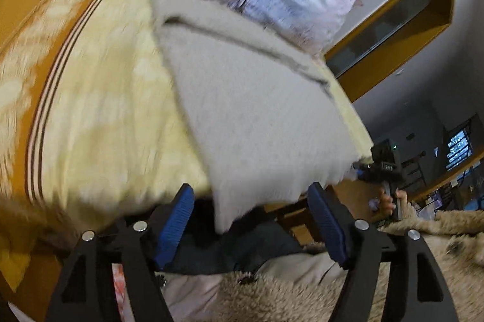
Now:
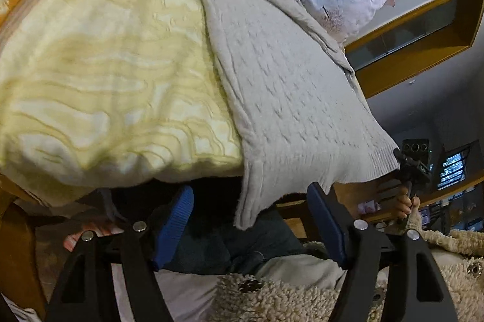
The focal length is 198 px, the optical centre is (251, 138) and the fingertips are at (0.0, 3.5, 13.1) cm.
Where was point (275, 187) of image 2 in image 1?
[240, 200]
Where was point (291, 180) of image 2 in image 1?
[254, 195]
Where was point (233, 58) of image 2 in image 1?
[198, 114]
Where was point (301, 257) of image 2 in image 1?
[294, 256]
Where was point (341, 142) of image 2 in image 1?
[309, 153]
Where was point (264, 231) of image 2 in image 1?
[261, 238]
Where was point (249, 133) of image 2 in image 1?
[213, 168]
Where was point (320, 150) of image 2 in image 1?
[281, 167]
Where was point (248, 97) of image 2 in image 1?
[212, 142]
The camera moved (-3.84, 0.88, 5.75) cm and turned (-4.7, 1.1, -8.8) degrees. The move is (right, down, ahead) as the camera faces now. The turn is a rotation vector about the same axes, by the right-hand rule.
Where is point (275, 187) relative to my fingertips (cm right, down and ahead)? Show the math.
In image 1: (240, 200)
Lens distortion: small
Corrected for the turn = (240, 200) rotated by (4.7, -1.1, 8.8) degrees = (229, 180)
Shift in x = 229 − 275 = -46 px
Pixels from centre = 229 − 251 = -22 px
Depth = (focal length × move right − pixels from centre × move ahead) / shift = (198 × (-3.84) − (-22) × 5.75) / (-46) = (-760.32 − (-126.5)) / (-46) = -633.82 / (-46) = 13.8 cm
Right of the camera ≈ 1.7 cm
Down from the camera ≈ 3.6 cm
From the fingertips = (right, down, depth) − fingertips = (1.7, 3.6, 13.8) − (0.0, 3.5, 13.1) = (1.7, 0.1, 0.7) cm
Would closing now pinch that exact spot? maybe
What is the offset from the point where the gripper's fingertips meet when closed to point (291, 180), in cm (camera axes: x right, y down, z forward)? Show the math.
In image 1: (254, 195)
Lens distortion: small
Corrected for the turn = (254, 195) rotated by (4.7, -1.1, 8.8) degrees = (243, 177)
Shift in x = 243 − 291 = -48 px
Pixels from centre = 243 − 251 = -8 px
Depth = (focal length × move right − pixels from centre × move ahead) / shift = (198 × (-3.84) − (-8) × 5.75) / (-48) = (-760.32 − (-46)) / (-48) = -714.32 / (-48) = 14.9 cm
Right of the camera ≈ 3.1 cm
Down from the camera ≈ 3.3 cm
From the fingertips = (right, down, depth) − fingertips = (3.1, 3.3, 14.9) − (0.0, 3.5, 13.1) = (3.1, -0.2, 1.8) cm
Would closing now pinch that exact spot? no
